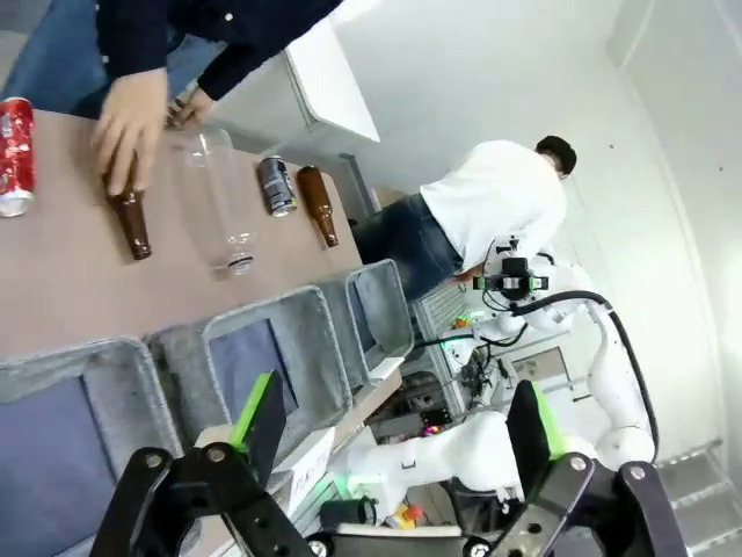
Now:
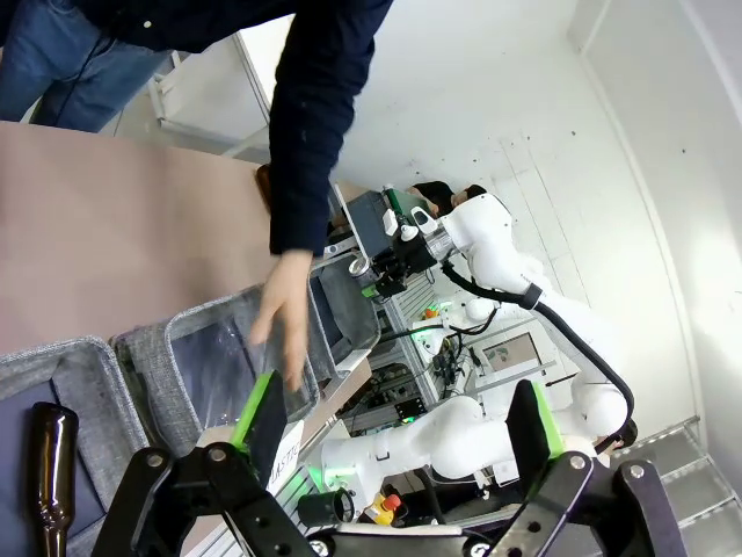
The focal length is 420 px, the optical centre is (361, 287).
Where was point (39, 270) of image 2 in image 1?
[74, 264]
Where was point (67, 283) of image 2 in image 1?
[103, 278]
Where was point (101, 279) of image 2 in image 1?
[137, 275]
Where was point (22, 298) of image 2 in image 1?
[55, 292]
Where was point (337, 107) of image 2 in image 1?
moved
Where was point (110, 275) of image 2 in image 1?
[147, 272]
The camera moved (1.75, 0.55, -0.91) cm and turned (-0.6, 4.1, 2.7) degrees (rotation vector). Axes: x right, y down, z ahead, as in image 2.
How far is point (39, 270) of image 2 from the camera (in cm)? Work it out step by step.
Match in image 1: (74, 264)
Lens distortion: too large to triangulate
Estimated depth ~ 42.6 cm
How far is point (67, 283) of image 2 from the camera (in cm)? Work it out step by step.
Match in image 1: (103, 278)
Lens distortion: too large to triangulate
Estimated depth ~ 46.6 cm
